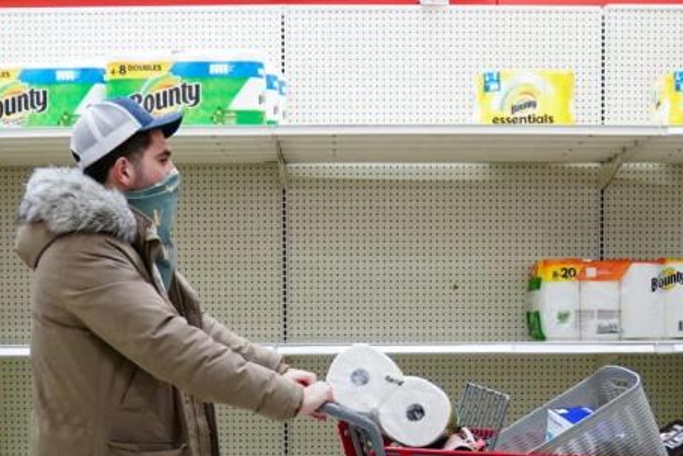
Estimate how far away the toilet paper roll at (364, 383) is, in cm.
245.5
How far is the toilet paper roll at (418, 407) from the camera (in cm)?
240.8
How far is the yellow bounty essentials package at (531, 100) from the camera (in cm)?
371.9
